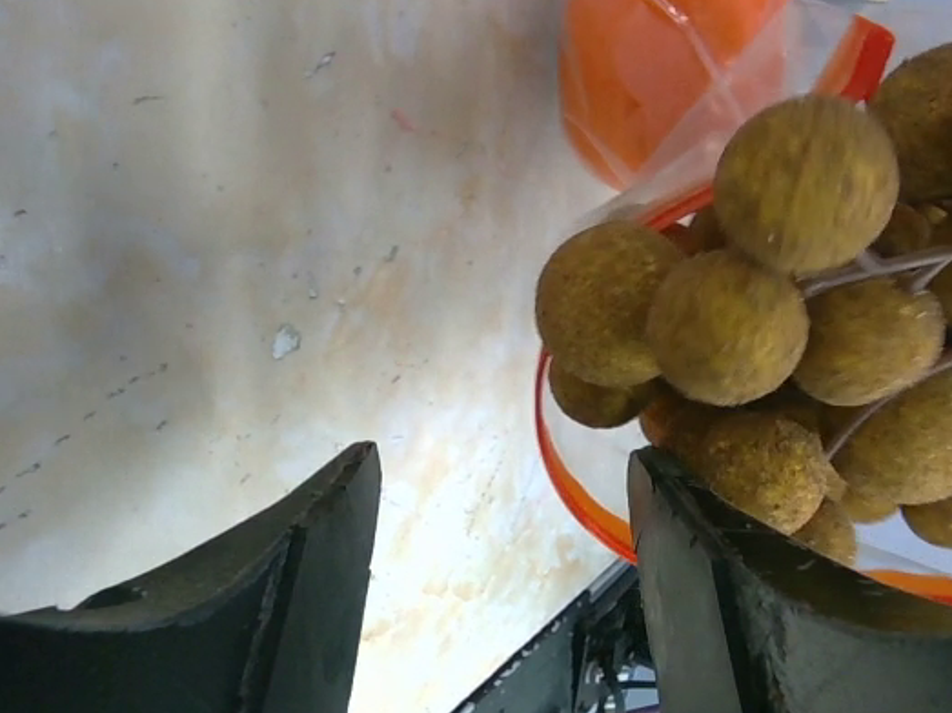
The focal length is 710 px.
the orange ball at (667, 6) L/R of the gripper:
right
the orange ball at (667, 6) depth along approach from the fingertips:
11.5 centimetres
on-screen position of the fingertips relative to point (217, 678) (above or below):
above
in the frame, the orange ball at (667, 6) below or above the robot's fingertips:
above
